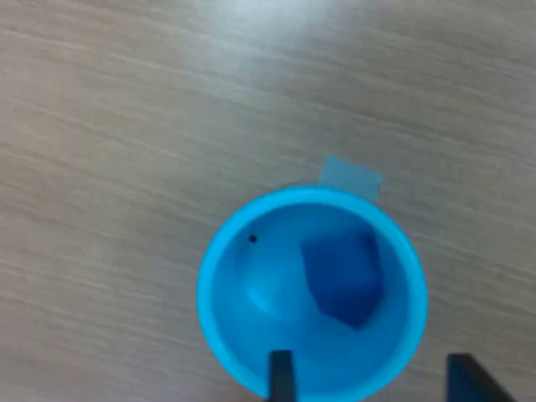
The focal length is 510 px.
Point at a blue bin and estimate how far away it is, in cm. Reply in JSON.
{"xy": [252, 335], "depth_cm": 26.2}
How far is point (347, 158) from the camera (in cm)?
28.3
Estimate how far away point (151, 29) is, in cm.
27.9
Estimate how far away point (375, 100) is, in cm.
27.6
